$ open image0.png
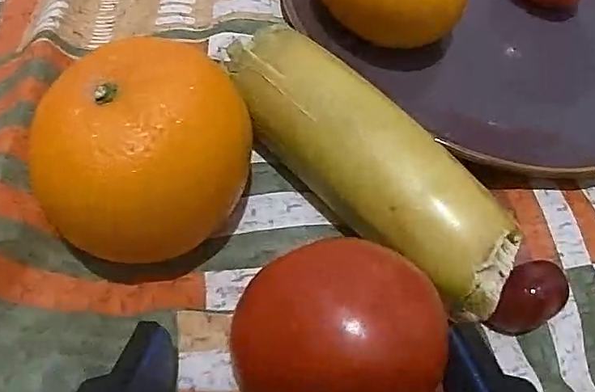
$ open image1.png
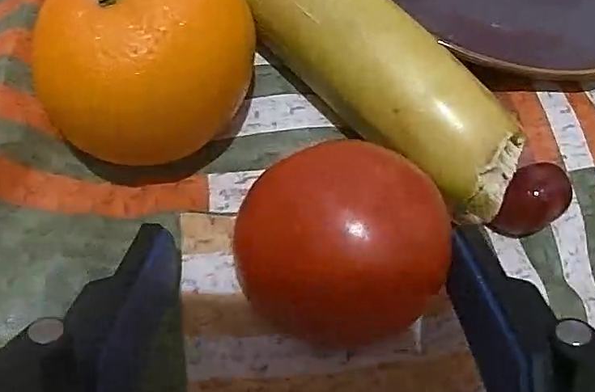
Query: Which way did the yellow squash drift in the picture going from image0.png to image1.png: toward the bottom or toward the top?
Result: toward the top
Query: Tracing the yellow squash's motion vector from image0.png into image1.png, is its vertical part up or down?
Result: up
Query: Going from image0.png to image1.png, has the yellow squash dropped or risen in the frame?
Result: risen
